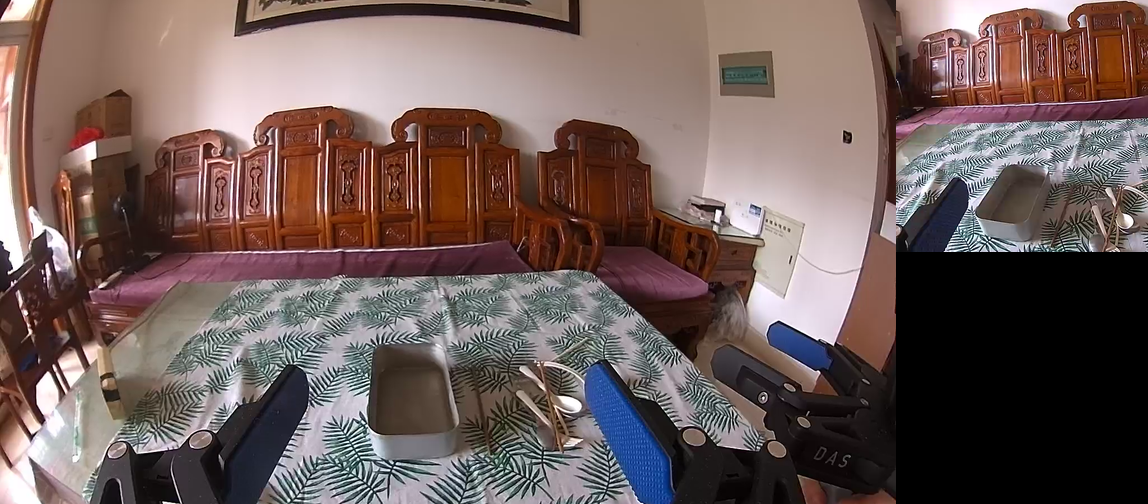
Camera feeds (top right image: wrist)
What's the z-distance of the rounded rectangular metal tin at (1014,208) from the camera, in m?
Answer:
0.552 m
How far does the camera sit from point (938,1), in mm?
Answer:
1851 mm
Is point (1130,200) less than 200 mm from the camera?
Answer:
No
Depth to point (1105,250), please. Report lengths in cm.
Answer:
37.5 cm
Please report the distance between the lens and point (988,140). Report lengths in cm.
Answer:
94.0 cm
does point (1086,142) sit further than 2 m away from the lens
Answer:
No
